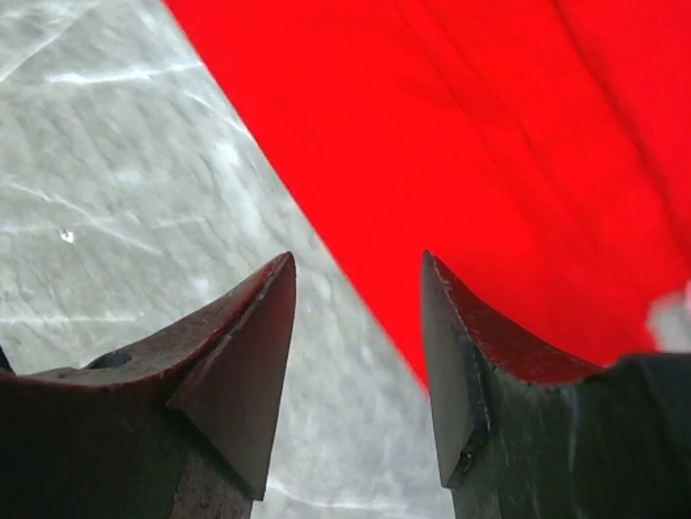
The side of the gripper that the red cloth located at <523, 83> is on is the right.
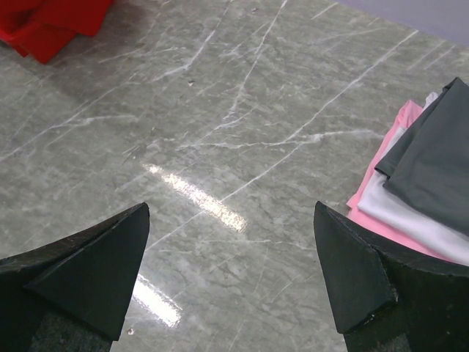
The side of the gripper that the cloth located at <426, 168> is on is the right.
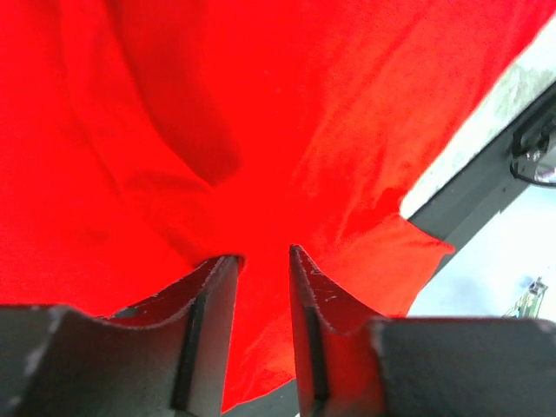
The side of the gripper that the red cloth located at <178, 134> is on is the left.
